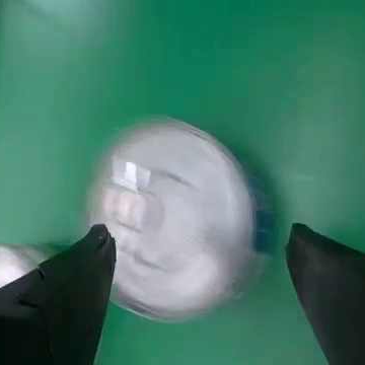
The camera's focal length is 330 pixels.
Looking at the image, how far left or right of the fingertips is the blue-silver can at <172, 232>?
0.9 cm to the left.

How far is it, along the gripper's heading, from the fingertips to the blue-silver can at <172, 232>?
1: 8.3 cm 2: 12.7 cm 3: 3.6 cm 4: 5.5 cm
3

